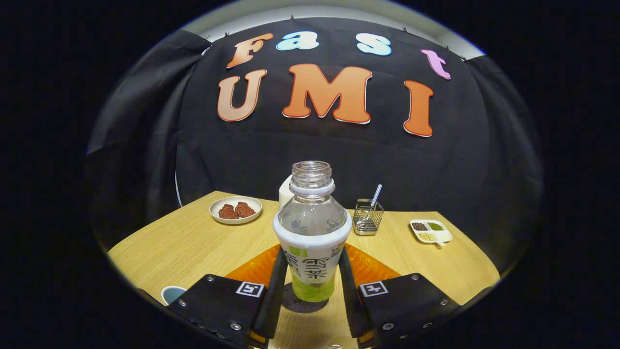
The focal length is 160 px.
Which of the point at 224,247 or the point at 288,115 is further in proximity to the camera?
the point at 288,115

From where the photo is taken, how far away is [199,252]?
0.286 meters

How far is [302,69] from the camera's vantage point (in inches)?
21.36

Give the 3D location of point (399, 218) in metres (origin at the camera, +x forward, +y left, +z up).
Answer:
(0.579, -0.355, -0.182)

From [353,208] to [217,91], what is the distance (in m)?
1.048

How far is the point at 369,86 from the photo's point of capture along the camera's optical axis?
1.722 feet

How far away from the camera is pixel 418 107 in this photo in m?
0.514

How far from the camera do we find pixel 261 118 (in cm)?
64.3

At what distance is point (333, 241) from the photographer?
3.72 inches

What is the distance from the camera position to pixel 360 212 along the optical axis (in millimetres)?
495

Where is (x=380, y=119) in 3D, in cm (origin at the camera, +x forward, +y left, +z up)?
(55.9, -26.8, 28.5)

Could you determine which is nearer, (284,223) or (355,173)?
(284,223)

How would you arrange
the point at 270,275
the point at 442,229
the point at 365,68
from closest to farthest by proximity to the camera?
the point at 270,275
the point at 442,229
the point at 365,68

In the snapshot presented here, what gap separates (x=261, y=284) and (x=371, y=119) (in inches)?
25.99

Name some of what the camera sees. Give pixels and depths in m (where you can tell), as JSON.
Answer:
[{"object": "wire holder", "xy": [367, 217]}, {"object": "dark round coaster", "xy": [299, 305]}, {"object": "clear plastic bottle", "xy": [312, 232]}, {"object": "white plate", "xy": [236, 210], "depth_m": 0.519}, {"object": "pale blue cup", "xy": [172, 293]}, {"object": "white container", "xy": [285, 194], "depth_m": 0.394}]

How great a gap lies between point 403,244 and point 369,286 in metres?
0.452

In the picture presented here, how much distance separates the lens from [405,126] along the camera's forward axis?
1.804ft

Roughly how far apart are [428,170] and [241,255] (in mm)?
782
